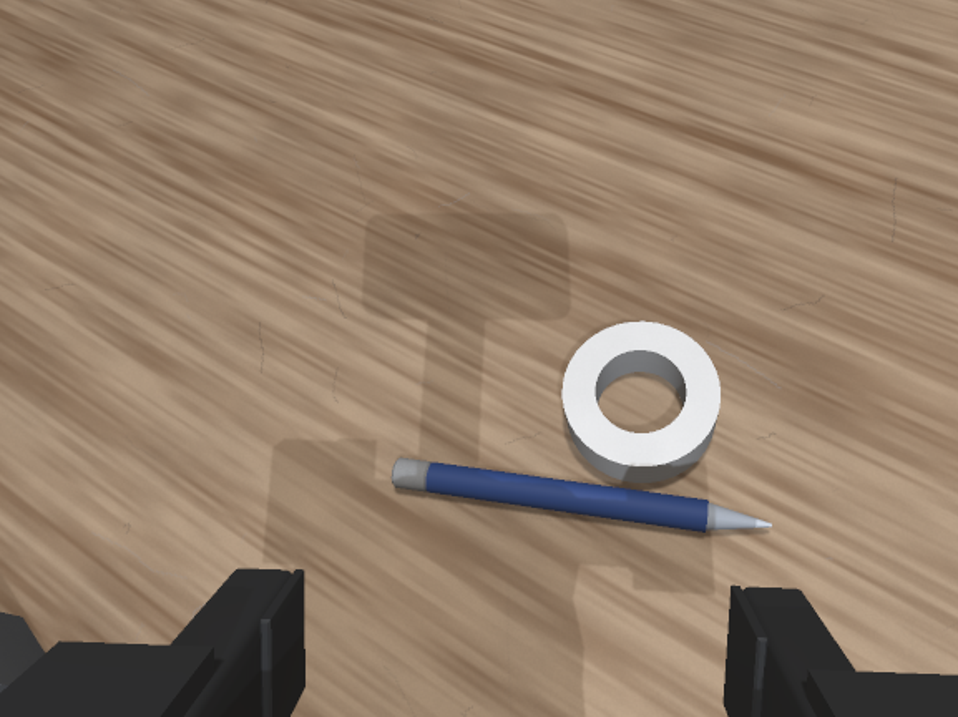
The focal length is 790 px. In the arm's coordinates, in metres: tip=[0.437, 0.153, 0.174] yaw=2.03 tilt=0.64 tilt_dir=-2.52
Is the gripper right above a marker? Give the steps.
Marker: at (568, 497)
Spot straight below the gripper: (570, 687)
Offset right in the picture ≈ -0.001 m
Offset up in the picture ≈ 0.059 m
Picture right, in the arm's axes = (cos(yaw), sin(yaw)) = (cos(2.03), sin(2.03)) = (-0.443, 0.896)
Picture up, in the arm's axes = (-sin(yaw), cos(yaw)) = (-0.896, -0.443)
Move = offset right × picture right + offset up × picture up = -0.001 × (-0.443, 0.896) + 0.059 × (-0.896, -0.443) = (-0.052, -0.027) m
New position = tip + move = (0.437, 0.153) + (-0.052, -0.027) = (0.385, 0.126) m
Length of the move = √((-0.052)² + (-0.027)²) = 0.059 m
Lined up (within 0.02 m)? 0.059 ≥ 0.02, so no
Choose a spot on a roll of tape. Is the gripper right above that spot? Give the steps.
Roll of tape: at (654, 359)
Spot straight below the gripper: (570, 687)
Offset right in the picture ≈ 0.031 m
Offset up in the picture ≈ 0.110 m
Picture right, in the arm's axes = (cos(yaw), sin(yaw)) = (cos(2.03), sin(2.03)) = (-0.443, 0.896)
Picture up, in the arm's axes = (-sin(yaw), cos(yaw)) = (-0.896, -0.443)
Move = offset right × picture right + offset up × picture up = 0.031 × (-0.443, 0.896) + 0.110 × (-0.896, -0.443) = (-0.112, -0.021) m
New position = tip + move = (0.437, 0.153) + (-0.112, -0.021) = (0.325, 0.132) m
Length of the move = √((-0.112)² + (-0.021)²) = 0.114 m
Lined up (within 0.02 m)? 0.114 ≥ 0.02, so no
